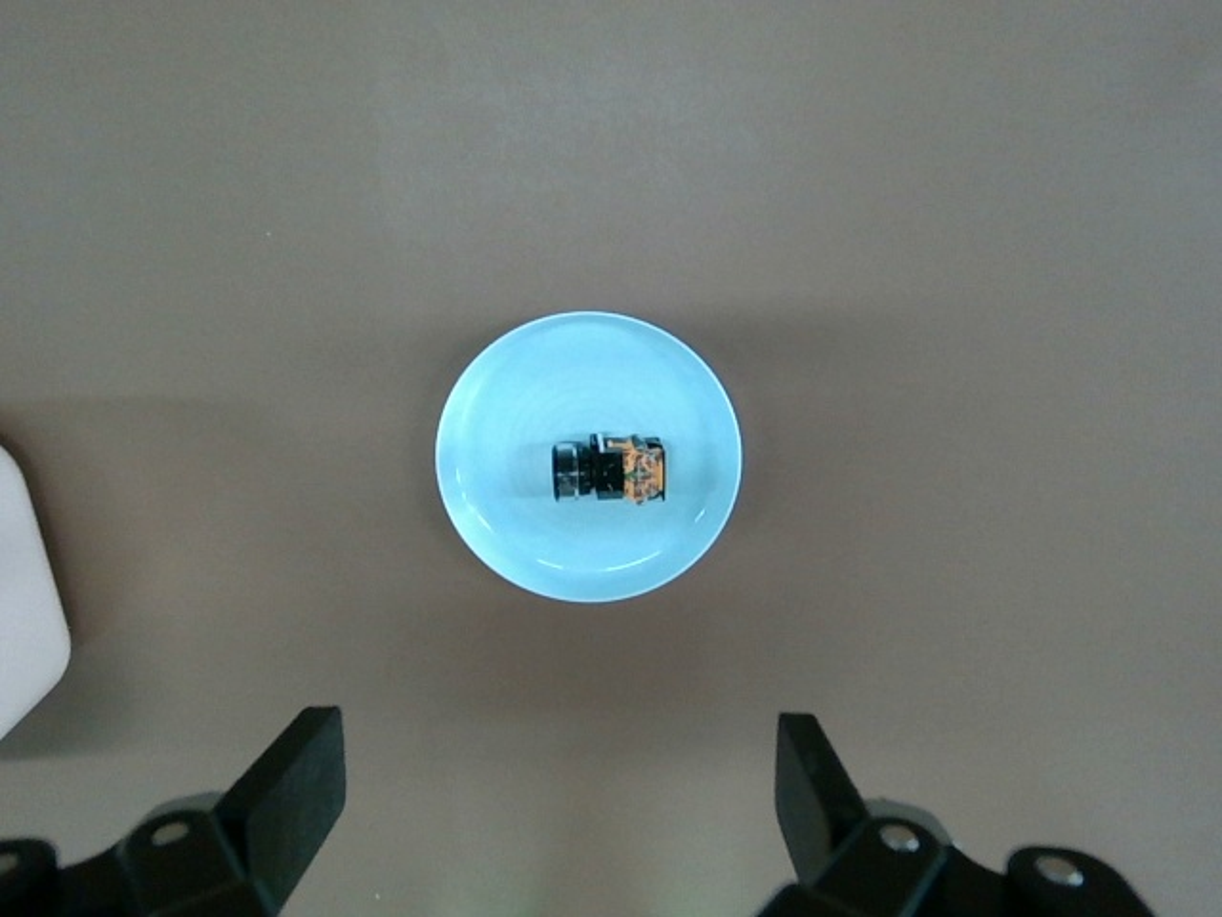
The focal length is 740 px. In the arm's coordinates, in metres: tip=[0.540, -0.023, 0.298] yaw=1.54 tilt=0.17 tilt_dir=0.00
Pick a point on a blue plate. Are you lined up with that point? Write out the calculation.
Blue plate: pixel (575, 373)
Going straight down, the gripper lands at: (589, 418)
Gap right in the image ≈ -0.008 m
Gap up in the image ≈ 0.028 m
Image right, in the arm's axes = (cos(yaw), sin(yaw)) = (cos(1.54), sin(1.54)) = (0.031, 1.000)
Image up, in the arm's axes = (-sin(yaw), cos(yaw)) = (-1.000, 0.031)
Move = gap right × image right + gap up × image up = -0.008 × (0.031, 1.000) + 0.028 × (-1.000, 0.031) = (-0.028, -0.007) m
Goal = tip + move = (0.540, -0.023) + (-0.028, -0.007) = (0.512, -0.030) m
Distance to move = √((-0.028)² + (-0.007)²) = 0.029 m
Lined up (within 0.02 m)? 0.029 ≥ 0.02, so no
